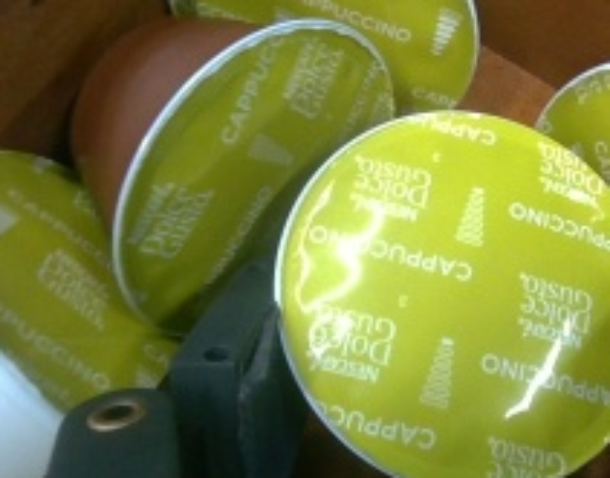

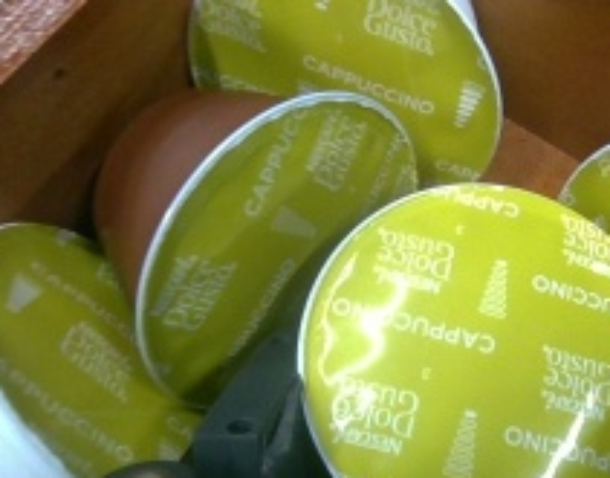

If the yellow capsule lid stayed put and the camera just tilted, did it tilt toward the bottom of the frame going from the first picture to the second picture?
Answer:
no
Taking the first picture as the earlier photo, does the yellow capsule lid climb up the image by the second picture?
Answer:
no
